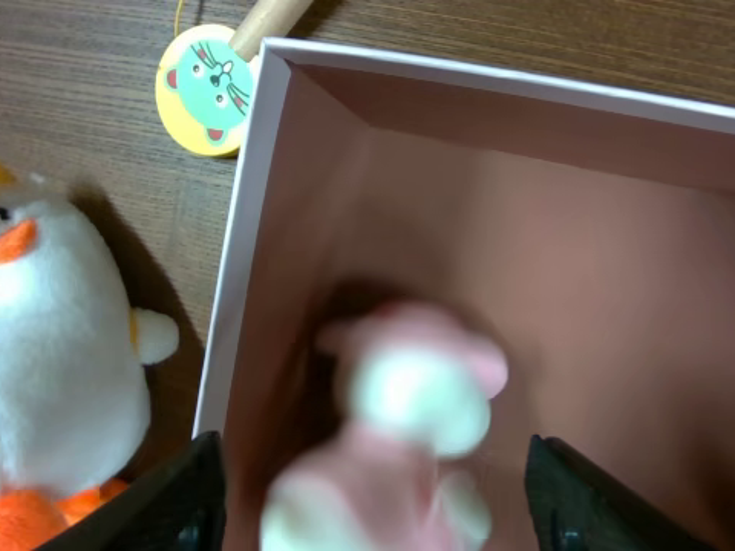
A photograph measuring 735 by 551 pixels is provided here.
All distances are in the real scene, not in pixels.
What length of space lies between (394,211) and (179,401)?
0.130 m

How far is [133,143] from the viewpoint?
0.221 m

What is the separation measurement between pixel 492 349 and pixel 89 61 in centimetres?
21.2

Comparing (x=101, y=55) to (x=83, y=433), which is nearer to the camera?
(x=83, y=433)

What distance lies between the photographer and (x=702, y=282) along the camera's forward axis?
0.558ft

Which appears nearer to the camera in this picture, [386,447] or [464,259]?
[386,447]

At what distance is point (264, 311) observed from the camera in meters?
0.133

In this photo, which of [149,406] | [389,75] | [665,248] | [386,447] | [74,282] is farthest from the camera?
[149,406]

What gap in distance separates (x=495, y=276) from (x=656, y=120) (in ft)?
0.320

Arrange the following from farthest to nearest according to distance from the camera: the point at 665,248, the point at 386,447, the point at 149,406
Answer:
the point at 149,406 > the point at 665,248 > the point at 386,447

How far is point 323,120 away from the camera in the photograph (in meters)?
0.141

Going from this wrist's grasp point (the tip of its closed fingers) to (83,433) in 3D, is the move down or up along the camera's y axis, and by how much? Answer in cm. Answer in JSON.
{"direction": "down", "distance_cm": 2.2}

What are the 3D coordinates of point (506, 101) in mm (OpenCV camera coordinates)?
(31, -39, 108)

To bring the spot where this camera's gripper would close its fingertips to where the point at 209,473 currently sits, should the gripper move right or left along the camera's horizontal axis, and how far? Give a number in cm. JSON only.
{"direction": "left", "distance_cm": 3.1}

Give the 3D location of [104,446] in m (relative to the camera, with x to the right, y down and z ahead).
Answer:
(-0.098, 0.064, 0.189)

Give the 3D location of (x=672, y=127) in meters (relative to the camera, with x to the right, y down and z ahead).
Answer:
(0.063, -0.030, 0.098)

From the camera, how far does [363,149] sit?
190 mm

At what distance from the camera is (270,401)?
0.157 metres

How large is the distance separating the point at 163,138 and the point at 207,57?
42 mm

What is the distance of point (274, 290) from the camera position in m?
0.137

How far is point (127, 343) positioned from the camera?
0.666 feet

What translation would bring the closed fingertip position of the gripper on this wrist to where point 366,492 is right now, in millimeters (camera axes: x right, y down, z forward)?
(-4, 26, 44)

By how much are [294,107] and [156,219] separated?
0.128 metres

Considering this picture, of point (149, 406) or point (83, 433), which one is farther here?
point (149, 406)

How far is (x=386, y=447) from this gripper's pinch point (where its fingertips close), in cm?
5.6

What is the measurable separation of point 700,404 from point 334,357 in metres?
0.134

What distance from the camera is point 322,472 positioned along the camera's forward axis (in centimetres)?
13.9
